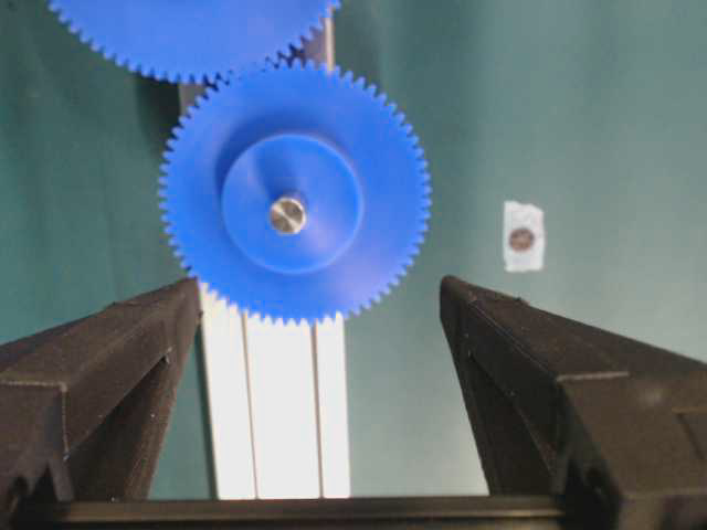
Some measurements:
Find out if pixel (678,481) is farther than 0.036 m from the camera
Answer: yes
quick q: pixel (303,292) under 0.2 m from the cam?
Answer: no
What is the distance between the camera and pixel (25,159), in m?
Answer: Around 0.32 m.
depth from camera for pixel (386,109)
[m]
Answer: 0.25 m.
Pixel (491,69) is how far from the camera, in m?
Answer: 0.30 m or so.
